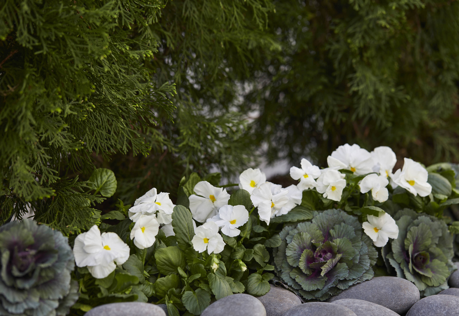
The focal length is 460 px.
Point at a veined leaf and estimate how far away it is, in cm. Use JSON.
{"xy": [170, 260], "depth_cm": 75.4}
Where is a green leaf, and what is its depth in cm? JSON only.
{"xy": [182, 226], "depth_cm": 77.8}
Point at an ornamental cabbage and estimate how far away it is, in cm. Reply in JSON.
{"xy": [324, 254], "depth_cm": 82.0}
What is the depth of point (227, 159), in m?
1.190
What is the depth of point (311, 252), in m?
0.819
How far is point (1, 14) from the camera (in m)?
0.647
